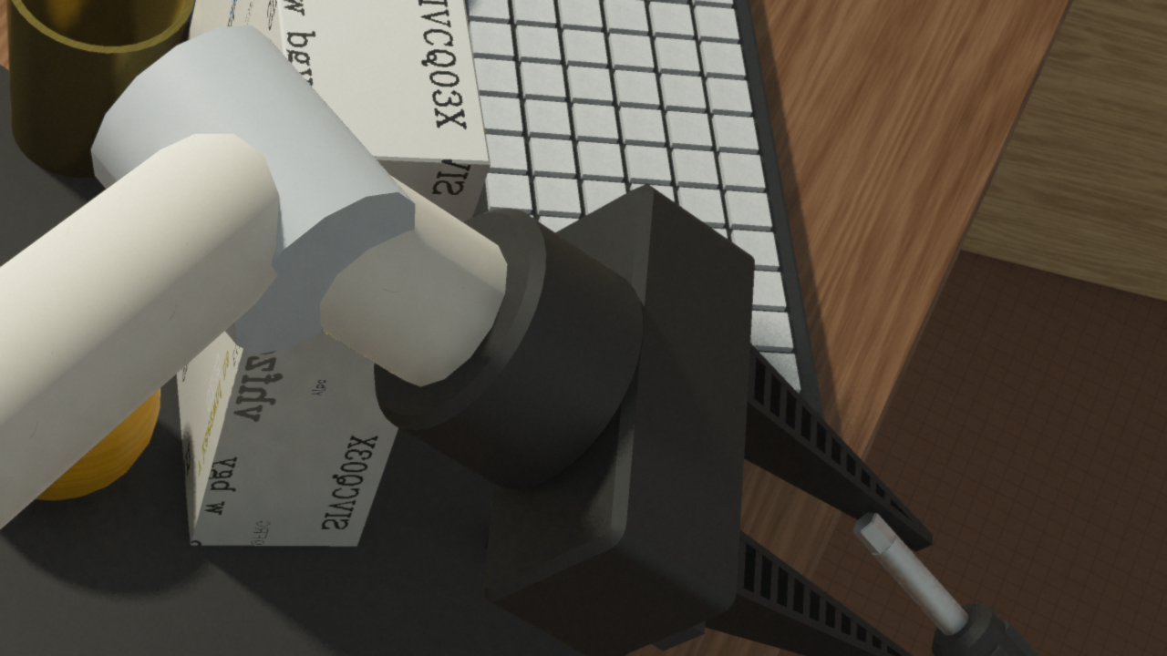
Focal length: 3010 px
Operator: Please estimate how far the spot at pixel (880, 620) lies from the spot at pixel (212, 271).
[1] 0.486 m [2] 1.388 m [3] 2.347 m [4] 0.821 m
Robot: 2
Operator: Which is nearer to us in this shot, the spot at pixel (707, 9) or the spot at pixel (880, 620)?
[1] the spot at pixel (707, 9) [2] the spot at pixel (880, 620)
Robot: 1
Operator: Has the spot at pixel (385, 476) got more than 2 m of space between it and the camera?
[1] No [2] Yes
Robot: 1
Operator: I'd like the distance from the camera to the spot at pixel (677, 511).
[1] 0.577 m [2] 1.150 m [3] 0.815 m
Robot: 3
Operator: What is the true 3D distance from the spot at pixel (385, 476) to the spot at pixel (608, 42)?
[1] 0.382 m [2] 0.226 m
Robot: 2
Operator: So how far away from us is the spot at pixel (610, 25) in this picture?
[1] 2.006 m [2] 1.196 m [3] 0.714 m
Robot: 2
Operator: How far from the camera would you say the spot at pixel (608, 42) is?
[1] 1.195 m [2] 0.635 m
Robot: 1
